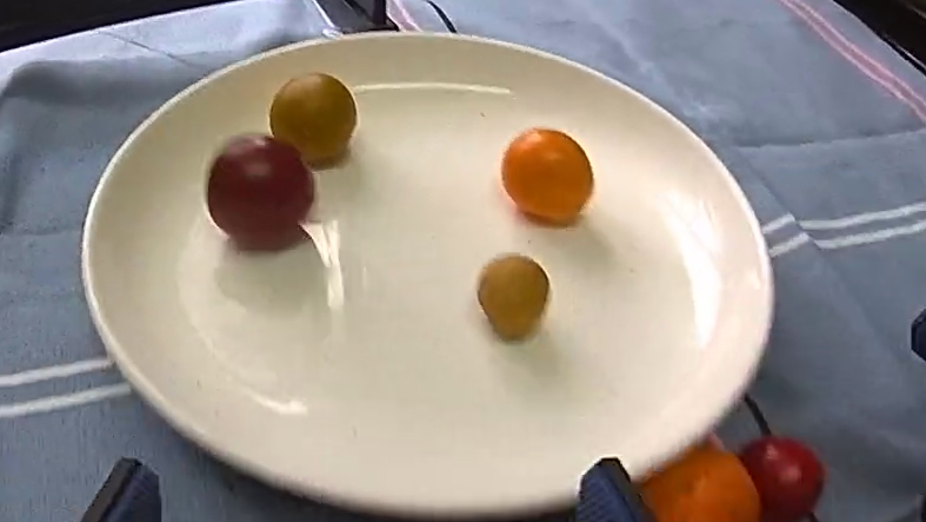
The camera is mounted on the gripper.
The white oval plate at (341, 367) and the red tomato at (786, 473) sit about 14.9 cm from each other.
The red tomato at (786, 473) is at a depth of 19.1 cm.
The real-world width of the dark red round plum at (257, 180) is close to 4.0 cm.
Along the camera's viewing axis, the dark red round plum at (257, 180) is 25.8 cm out.
